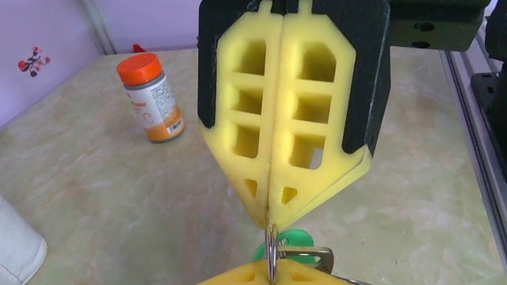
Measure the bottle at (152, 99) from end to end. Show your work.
Actual size ~ 11.5 cm
Edge pixels: (134, 56), (170, 140)
Size in pixels = sqrt((170 - 134)**2 + (140 - 56)**2) = 91 px
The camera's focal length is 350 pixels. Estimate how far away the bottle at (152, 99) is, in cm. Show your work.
Depth = focal length * actual size / size in pixels = 350 * 11.5 / 91 = 44.2 cm
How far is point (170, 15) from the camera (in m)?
0.755
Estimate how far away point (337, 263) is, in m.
0.289
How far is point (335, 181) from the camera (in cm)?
9.3
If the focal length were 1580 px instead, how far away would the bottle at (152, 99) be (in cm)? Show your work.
Depth = focal length * actual size / size in pixels = 1580 * 11.5 / 91 = 199.7 cm
